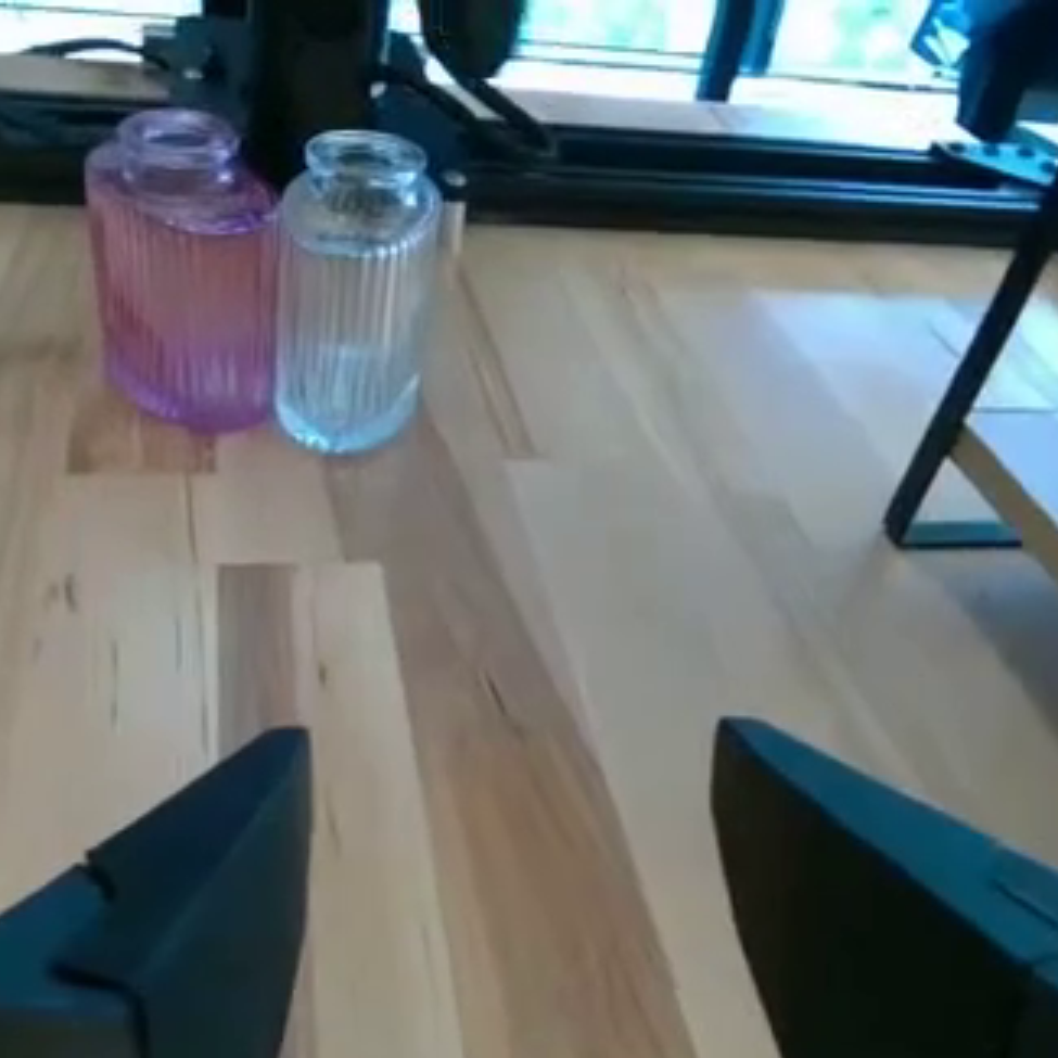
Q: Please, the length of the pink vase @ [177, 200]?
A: About 0.088 m, I think.
